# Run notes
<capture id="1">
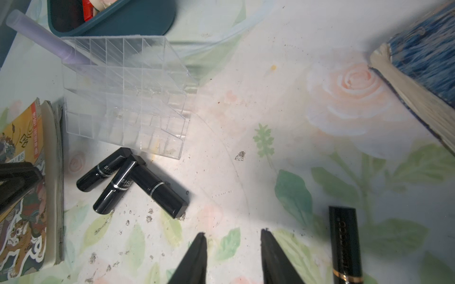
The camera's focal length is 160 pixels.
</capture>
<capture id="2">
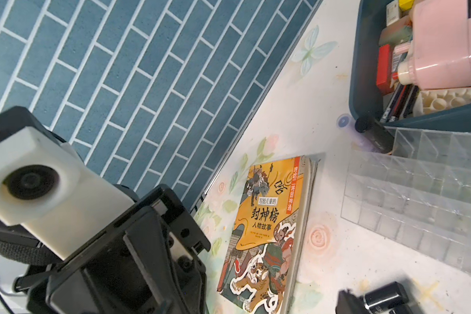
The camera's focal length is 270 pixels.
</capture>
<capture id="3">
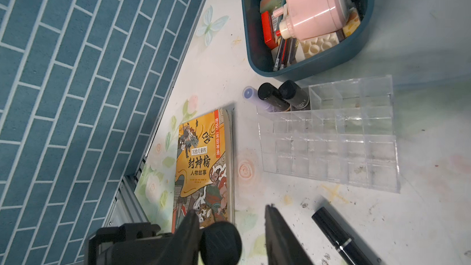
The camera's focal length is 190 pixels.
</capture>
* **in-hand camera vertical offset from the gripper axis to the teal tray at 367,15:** 0.075 m up.
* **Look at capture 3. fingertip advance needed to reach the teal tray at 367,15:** 0.162 m.
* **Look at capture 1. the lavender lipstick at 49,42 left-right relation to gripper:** Left.
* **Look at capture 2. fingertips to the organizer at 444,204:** 0.261 m.
